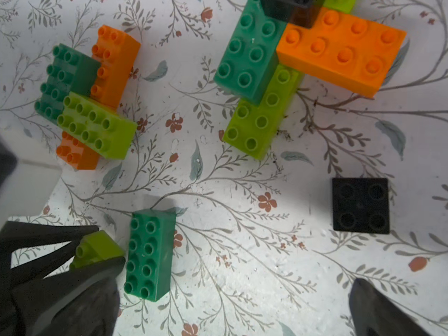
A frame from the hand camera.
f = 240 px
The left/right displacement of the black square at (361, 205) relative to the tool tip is 7.7 cm right.
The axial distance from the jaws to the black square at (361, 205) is 5.6 cm.
